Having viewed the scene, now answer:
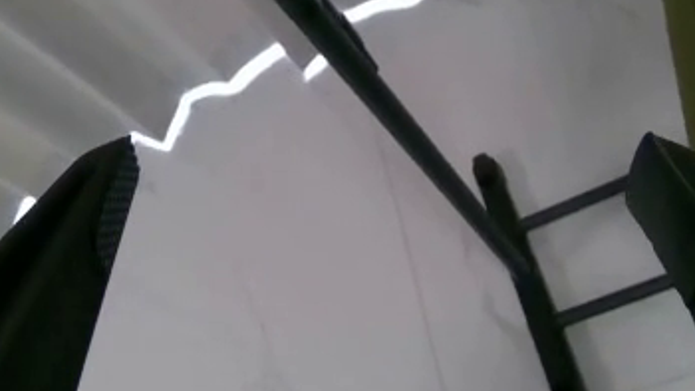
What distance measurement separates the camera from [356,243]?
1.03m

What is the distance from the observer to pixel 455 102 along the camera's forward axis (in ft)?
3.49

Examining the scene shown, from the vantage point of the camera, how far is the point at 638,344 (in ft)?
2.52

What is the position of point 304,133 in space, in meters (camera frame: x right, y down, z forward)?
(-0.079, -0.116, 1.202)

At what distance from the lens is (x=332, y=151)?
1.15m

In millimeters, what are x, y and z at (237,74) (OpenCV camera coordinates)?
(-232, -257, 1344)

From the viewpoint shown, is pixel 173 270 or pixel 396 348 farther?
pixel 173 270

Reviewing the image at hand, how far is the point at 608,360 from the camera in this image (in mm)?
777

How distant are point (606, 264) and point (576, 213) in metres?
0.08

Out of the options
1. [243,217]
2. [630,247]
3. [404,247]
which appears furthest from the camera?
[243,217]

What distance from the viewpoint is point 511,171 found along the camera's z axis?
3.124 ft

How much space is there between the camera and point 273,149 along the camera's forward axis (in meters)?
1.23

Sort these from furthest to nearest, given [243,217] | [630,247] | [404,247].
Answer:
1. [243,217]
2. [404,247]
3. [630,247]

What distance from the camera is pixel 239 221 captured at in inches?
46.62

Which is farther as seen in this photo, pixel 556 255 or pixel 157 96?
pixel 157 96

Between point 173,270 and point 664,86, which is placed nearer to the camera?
point 664,86

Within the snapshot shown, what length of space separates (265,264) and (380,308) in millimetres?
246

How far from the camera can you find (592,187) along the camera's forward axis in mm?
878

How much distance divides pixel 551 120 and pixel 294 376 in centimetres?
54.4

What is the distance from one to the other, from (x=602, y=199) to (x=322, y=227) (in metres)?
0.44

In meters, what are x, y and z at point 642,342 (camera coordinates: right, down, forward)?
(0.348, 0.173, 0.767)

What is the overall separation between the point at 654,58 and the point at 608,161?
0.18 m

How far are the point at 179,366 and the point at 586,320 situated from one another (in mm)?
665
